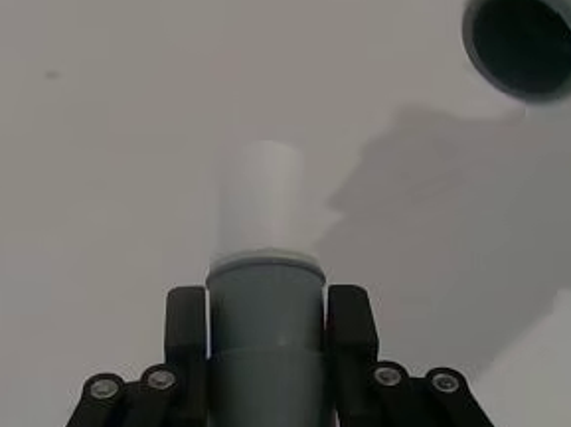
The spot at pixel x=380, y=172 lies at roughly 332 millimetres from the camera.
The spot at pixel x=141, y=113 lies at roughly 351 millimetres from the camera.
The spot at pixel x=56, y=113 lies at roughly 349 millimetres from the camera.
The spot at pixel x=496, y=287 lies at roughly 299 millimetres from the camera.
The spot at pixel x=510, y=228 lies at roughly 318 millimetres from the camera.
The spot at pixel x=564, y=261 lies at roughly 309 millimetres from the camera.
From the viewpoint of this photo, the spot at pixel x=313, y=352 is 156 millimetres away.
